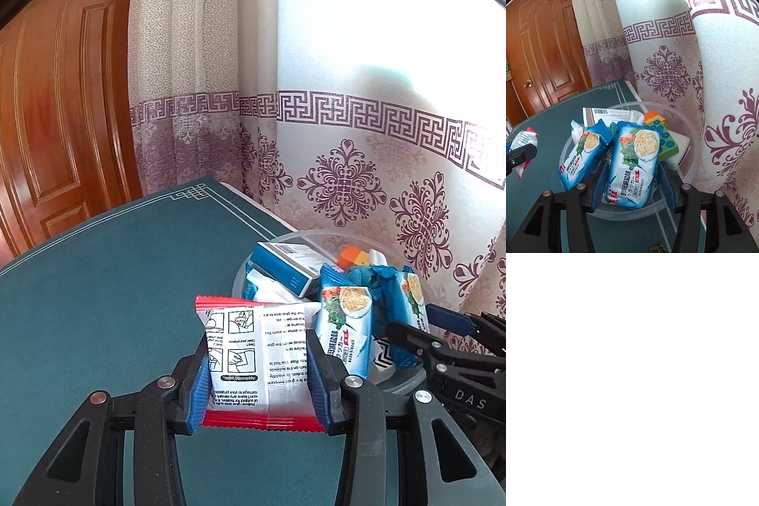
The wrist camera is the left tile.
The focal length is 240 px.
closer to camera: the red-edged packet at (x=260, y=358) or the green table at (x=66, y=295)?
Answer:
the red-edged packet
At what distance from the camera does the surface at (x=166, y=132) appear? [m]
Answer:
around 0.443m
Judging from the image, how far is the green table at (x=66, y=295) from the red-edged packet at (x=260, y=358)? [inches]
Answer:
around 12.5in
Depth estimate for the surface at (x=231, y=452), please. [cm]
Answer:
around 13.6cm
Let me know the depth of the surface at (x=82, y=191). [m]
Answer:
around 0.663m
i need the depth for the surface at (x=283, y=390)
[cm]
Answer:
around 9.0cm
